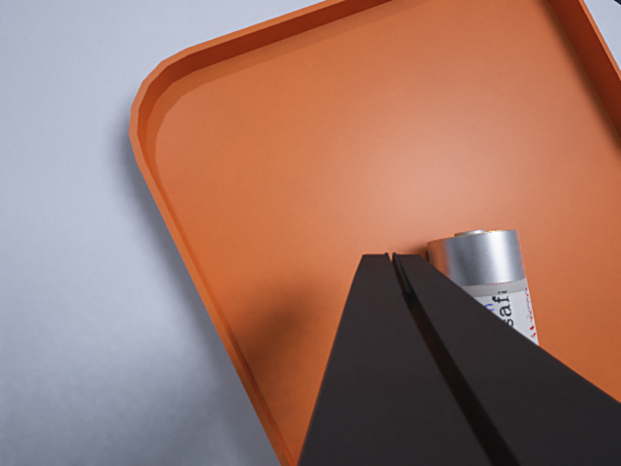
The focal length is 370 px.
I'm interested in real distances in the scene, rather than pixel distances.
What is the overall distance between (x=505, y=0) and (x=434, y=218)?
0.301ft

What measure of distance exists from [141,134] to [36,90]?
0.037m

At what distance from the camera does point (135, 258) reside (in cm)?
11.3

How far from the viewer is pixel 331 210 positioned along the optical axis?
0.122 m

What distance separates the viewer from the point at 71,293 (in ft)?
0.359

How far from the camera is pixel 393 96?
0.430 feet

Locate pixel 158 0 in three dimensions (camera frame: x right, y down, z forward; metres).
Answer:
(-0.050, -0.077, 0.124)

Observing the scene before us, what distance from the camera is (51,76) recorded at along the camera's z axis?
0.379 feet

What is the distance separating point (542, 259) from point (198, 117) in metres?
0.128

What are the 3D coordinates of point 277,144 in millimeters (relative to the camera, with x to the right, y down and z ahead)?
(-11, -29, 122)

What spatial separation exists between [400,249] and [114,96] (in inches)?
4.10

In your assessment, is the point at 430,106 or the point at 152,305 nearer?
the point at 152,305

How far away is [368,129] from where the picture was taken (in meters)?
0.128

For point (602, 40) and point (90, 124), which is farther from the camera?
point (602, 40)

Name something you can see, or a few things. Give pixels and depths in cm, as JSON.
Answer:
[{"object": "tray", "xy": [386, 170], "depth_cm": 12.7}]

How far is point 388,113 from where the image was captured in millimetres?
130

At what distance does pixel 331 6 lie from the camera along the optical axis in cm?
12.1
